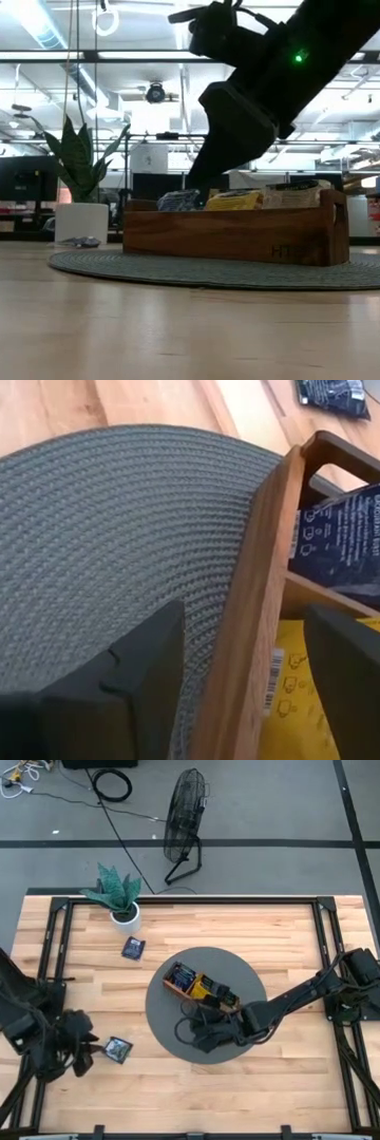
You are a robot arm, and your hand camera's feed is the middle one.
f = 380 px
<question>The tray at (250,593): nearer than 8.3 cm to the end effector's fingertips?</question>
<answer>yes</answer>
